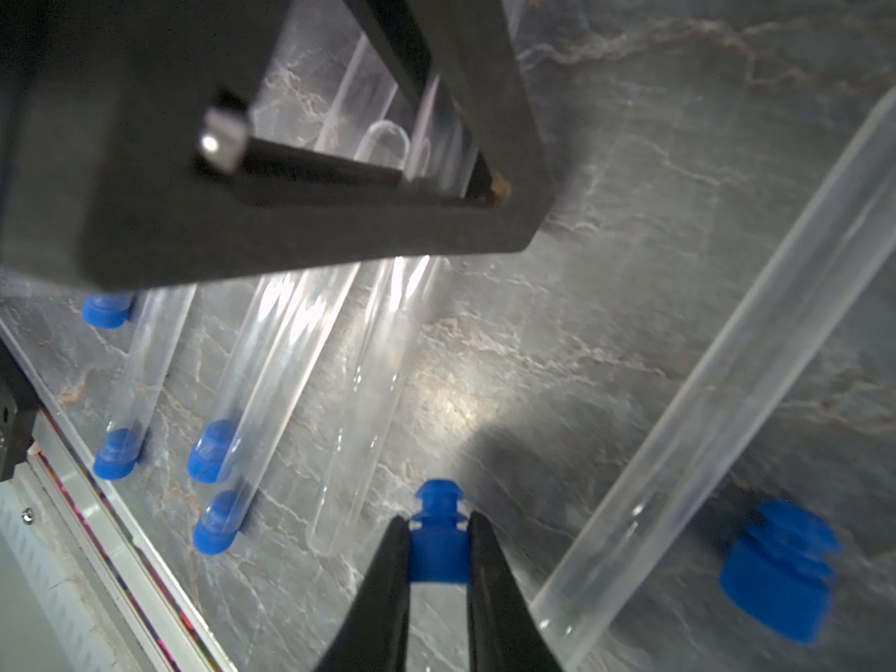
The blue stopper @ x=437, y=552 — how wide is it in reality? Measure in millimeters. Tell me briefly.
The width of the blue stopper @ x=437, y=552 is 13 millimeters.
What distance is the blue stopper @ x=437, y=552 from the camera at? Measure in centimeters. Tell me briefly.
The blue stopper @ x=437, y=552 is at a depth of 8.3 centimeters.
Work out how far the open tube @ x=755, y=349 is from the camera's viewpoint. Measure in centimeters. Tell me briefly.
Looking through the camera, the open tube @ x=755, y=349 is about 8.1 centimeters away.
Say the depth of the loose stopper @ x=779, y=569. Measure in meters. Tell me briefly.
From the viewpoint of this photo, the loose stopper @ x=779, y=569 is 0.073 meters away.
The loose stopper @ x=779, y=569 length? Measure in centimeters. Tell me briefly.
At its longest, the loose stopper @ x=779, y=569 measures roughly 2.2 centimeters.
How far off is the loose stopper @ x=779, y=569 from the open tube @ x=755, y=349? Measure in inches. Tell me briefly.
As the crow flies, the open tube @ x=755, y=349 to the loose stopper @ x=779, y=569 is 1.6 inches.
